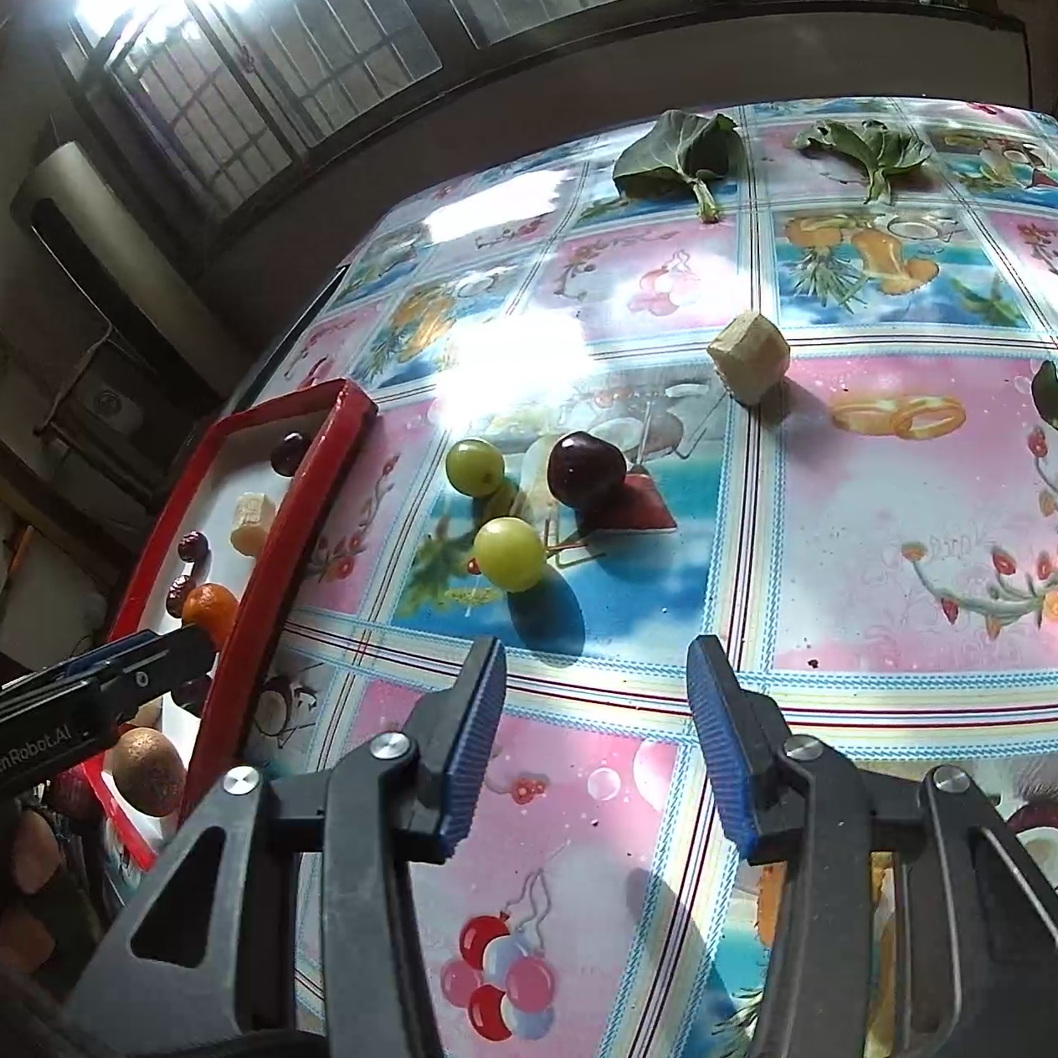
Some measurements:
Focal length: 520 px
Prompt: If you cut out the green grape at (508, 549) and the pale chunk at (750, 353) and pasted them in a row reversing their left-to-right order, which would be leftmost, the green grape at (508, 549) or the pale chunk?
Response: the pale chunk

Prompt: Reading the picture as a north-up map, is the pale chunk further north than the green grape at (508, 549)?
Response: yes

Prompt: Would pushing the green grape at (508, 549) to the right, as seen from the camera, move it toward the pale chunk?
Response: yes

Prompt: If objects were handed over in order from the top of the image to the bottom, which of the green grape at (508, 549) or the pale chunk would be handed over first?
Response: the pale chunk

